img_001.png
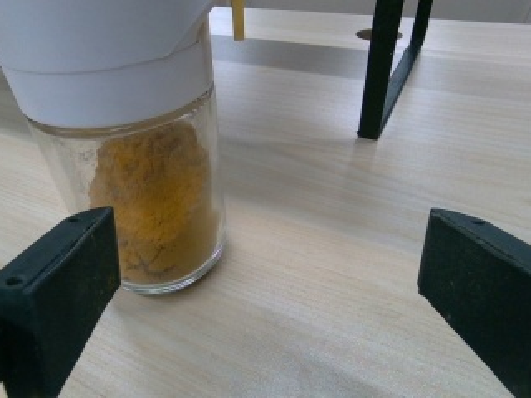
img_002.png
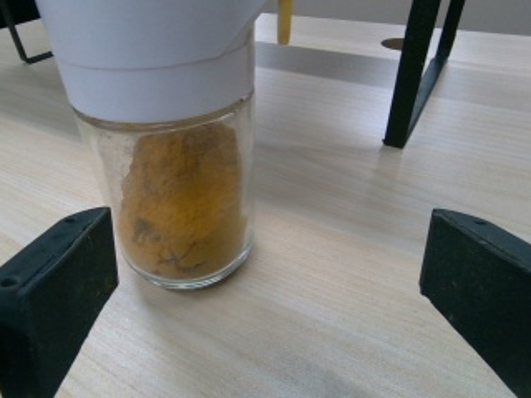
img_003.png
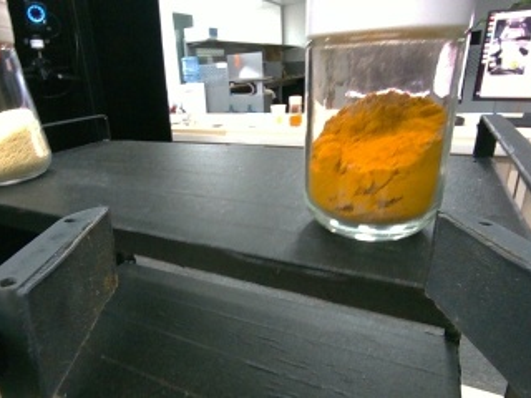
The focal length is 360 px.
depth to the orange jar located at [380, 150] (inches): 6.1
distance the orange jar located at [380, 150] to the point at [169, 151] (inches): 10.3
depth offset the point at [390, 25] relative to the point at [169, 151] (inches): -9.0
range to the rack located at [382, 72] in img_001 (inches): 7.6
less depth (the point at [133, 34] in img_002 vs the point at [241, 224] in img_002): point at [133, 34] in img_002
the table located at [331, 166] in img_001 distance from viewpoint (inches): 8.0
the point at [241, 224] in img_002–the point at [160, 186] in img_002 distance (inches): 1.5
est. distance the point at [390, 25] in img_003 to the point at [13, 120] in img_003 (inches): 10.8
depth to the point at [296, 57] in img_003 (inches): 252.4
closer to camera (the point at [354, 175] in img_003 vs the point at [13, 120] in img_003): point at [354, 175] in img_003
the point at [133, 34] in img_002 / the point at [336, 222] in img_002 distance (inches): 4.9
